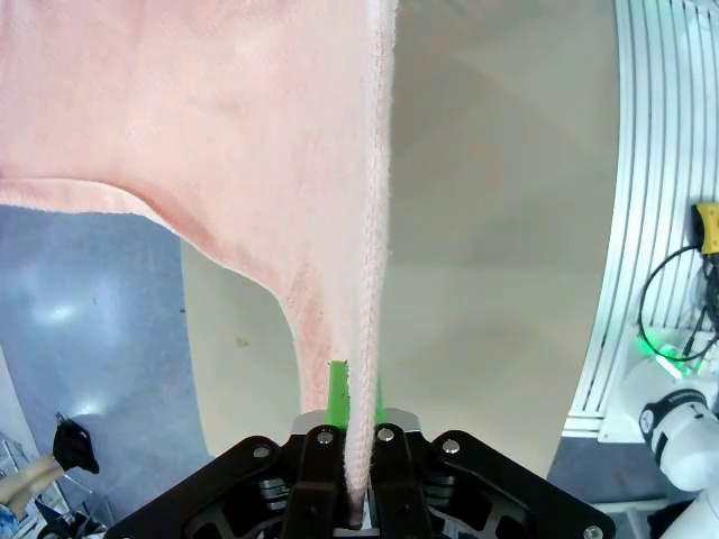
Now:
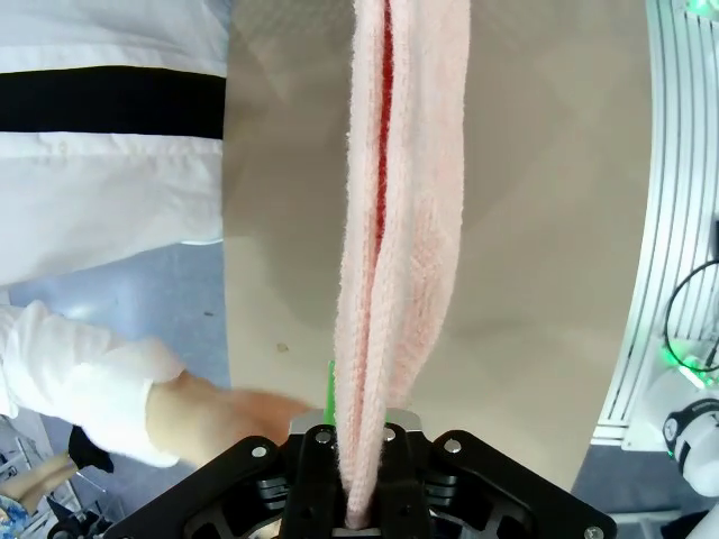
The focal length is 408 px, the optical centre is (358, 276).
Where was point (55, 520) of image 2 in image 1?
[44, 523]
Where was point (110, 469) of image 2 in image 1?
[96, 470]
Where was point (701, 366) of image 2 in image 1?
[678, 355]
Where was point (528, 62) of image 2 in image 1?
[484, 44]
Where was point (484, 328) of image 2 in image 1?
[444, 319]
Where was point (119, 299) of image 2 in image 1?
[97, 298]
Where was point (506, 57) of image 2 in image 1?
[460, 40]
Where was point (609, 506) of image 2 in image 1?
[593, 497]
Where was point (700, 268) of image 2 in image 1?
[675, 254]
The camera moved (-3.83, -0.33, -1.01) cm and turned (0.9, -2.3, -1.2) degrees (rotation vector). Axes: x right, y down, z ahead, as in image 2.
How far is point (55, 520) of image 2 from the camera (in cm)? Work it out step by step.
Same point in image 1: (44, 523)
Lens distortion: too large to triangulate
Depth ≈ 215.3 cm
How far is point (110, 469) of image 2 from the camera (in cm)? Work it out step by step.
Same point in image 1: (96, 470)
Lens distortion: too large to triangulate
Depth ≈ 226.3 cm
